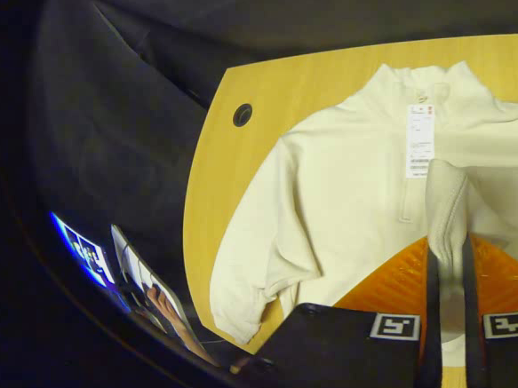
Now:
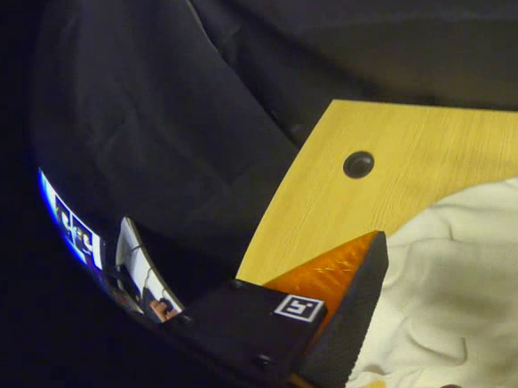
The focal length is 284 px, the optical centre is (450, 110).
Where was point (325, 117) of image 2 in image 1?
[221, 85]
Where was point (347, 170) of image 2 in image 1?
[236, 121]
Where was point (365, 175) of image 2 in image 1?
[247, 121]
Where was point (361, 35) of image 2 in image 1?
[224, 14]
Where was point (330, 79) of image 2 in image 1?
[226, 52]
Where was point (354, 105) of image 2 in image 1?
[240, 68]
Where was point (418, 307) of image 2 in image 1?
[282, 218]
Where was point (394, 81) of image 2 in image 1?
[259, 42]
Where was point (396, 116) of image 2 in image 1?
[268, 71]
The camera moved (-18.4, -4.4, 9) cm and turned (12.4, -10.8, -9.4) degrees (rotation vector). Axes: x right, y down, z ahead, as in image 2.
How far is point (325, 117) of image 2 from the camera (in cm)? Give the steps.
In image 1: (221, 85)
Lens distortion: too large to triangulate
Estimated depth ≈ 55.6 cm
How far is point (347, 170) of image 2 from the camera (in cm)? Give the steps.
In image 1: (236, 121)
Lens distortion: too large to triangulate
Estimated depth ≈ 44.6 cm
